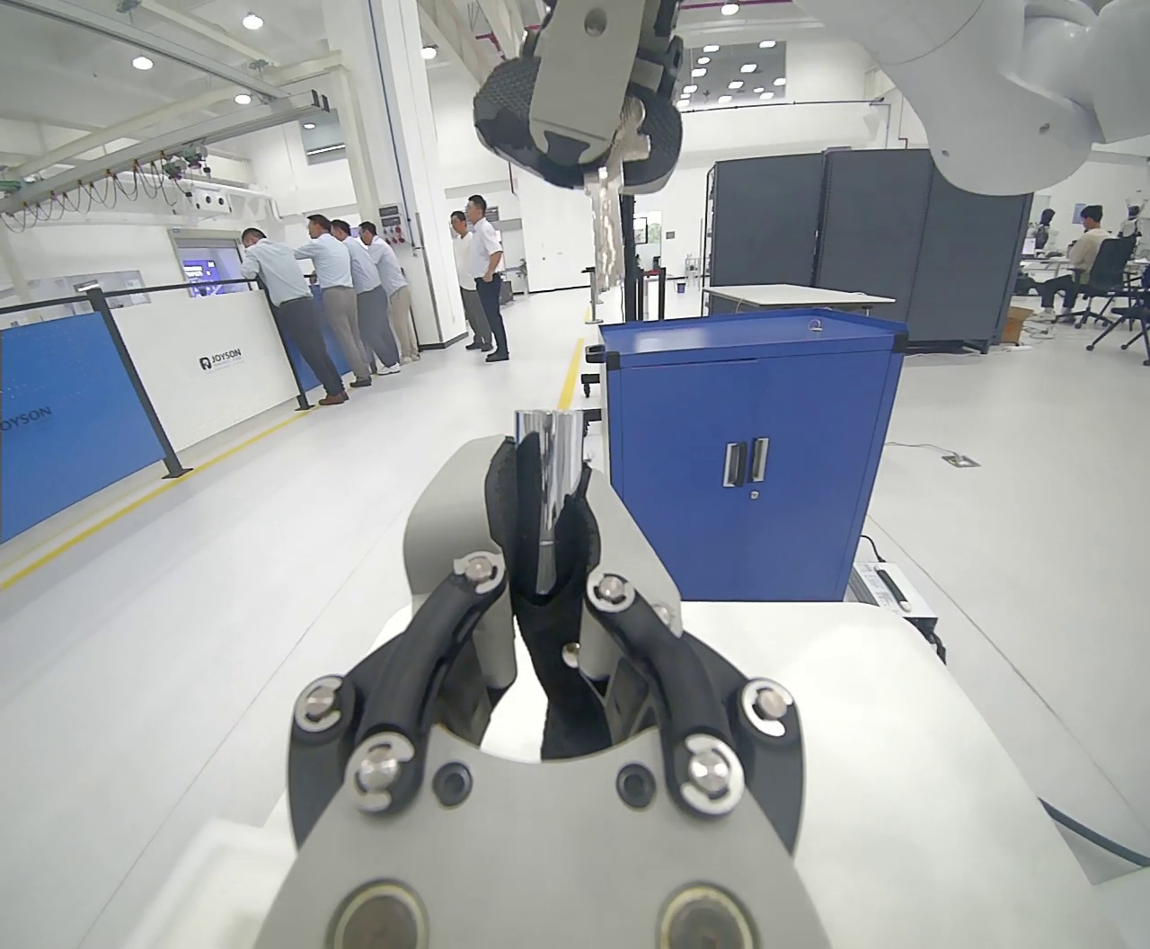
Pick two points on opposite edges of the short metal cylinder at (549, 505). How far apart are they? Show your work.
Physical span ~ 4.7 cm
Endpoints: (549, 410), (549, 592)
Span in pixels = 592 - 410 = 182 px
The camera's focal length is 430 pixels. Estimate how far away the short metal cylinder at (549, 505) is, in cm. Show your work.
Depth = focal length * physical span / span in pixels = 430 * 4.7 / 182 = 11.1 cm
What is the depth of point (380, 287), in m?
4.62
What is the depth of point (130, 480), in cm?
253.4
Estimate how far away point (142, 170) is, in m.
4.47
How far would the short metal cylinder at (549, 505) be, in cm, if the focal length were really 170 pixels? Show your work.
Depth = focal length * physical span / span in pixels = 170 * 4.7 / 182 = 4.4 cm
